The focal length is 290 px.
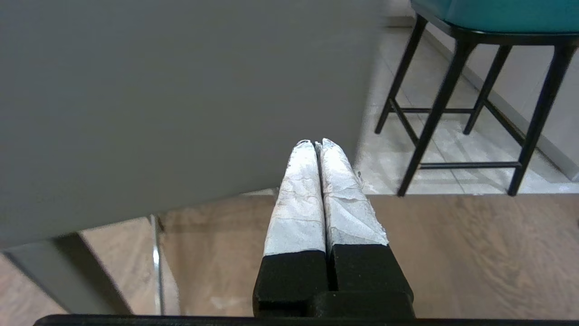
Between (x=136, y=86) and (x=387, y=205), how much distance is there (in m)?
0.945

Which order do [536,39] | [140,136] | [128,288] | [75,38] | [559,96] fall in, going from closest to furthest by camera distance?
[75,38]
[140,136]
[536,39]
[128,288]
[559,96]

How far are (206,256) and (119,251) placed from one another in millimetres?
264

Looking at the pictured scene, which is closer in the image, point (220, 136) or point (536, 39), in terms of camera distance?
point (220, 136)

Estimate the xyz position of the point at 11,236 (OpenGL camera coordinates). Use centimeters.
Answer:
(-25.5, -6.5, -26.6)

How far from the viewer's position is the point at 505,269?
2.754ft

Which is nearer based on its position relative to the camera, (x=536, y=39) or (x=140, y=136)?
(x=140, y=136)

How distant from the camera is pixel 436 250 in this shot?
88.9 centimetres

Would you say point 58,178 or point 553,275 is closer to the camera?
point 58,178

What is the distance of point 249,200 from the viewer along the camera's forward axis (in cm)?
103.6

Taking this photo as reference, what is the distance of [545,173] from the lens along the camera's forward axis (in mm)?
1135

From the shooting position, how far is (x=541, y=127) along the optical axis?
884mm

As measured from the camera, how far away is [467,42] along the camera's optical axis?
737 millimetres

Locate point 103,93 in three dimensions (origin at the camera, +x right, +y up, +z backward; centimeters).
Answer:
(-13.3, 5.1, -20.7)

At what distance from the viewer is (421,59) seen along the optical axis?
1964 mm

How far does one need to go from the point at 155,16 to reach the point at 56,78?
0.257 ft

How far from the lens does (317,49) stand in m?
0.231

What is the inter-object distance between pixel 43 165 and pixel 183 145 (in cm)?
10.7

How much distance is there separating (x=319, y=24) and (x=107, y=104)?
167 mm

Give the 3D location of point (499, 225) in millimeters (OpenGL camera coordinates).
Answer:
(684, -196, -951)

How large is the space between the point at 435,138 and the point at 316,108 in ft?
3.990

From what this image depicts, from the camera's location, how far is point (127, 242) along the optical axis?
902 millimetres

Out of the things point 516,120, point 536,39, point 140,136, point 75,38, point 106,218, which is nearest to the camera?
point 75,38
